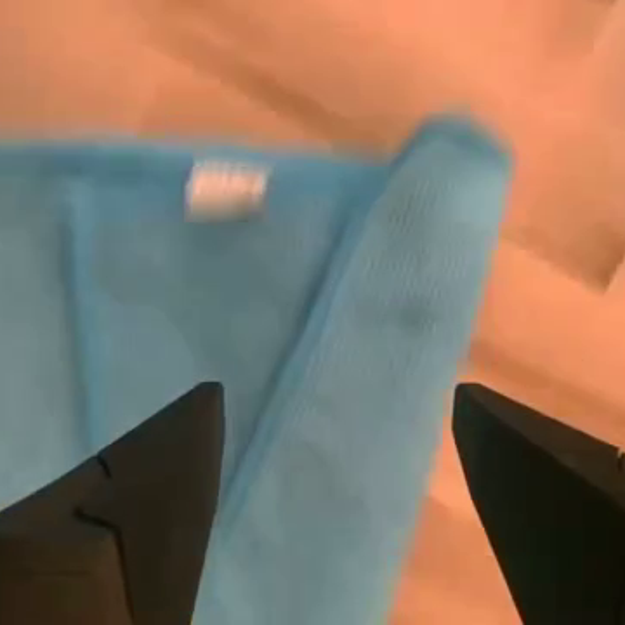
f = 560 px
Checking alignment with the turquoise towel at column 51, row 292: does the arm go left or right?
left
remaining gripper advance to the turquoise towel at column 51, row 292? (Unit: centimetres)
~7.6 centimetres
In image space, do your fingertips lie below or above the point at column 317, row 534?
above
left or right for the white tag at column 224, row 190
left
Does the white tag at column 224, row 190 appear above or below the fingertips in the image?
above
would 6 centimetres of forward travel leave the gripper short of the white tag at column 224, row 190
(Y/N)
Y
